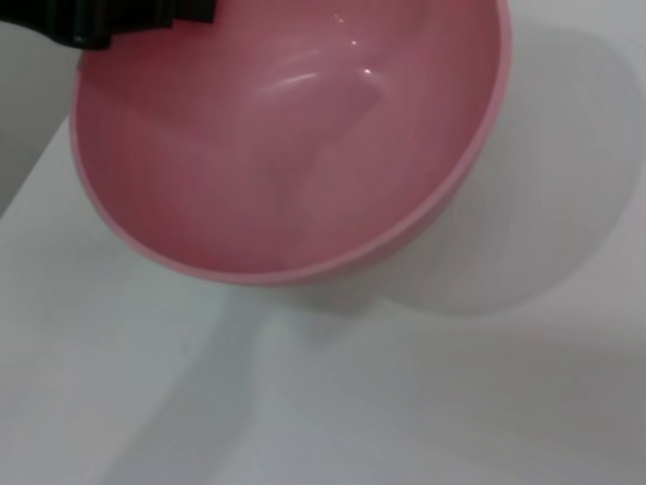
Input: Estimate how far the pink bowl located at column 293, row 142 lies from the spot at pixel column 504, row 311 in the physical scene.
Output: 0.131 m
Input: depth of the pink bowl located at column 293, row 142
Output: 0.309 m
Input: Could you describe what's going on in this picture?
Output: A pink bowl is tilted so that its inside faces the camera, above a plain white surface. Part of a black gripper shows at the top left, overlapping the bowl's rim. Soft grey shadows fall across the surface.
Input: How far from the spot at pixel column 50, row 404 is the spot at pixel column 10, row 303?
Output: 0.121 m
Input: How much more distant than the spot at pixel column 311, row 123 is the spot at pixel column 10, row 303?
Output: 0.147 m
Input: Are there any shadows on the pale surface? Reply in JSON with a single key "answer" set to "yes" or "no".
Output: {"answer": "yes"}
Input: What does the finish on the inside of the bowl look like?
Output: It is smooth and slightly glossy, with a few small bright reflections.
